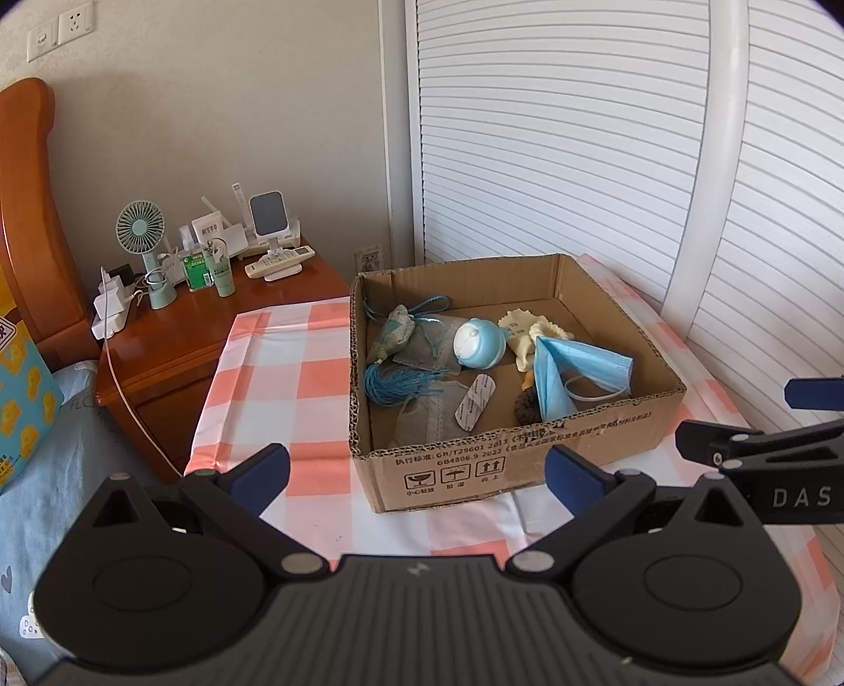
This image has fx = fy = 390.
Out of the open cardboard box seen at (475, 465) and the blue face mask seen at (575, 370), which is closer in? The open cardboard box, it seems.
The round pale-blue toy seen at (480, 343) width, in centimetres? Roughly 5cm.
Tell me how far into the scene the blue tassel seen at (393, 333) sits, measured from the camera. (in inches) Looks like 15in.
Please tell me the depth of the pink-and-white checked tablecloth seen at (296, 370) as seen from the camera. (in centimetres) About 41cm from the camera.
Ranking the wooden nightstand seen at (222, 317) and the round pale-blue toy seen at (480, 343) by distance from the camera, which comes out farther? Looks like the wooden nightstand.
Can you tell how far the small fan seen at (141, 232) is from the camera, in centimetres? That's 57cm.
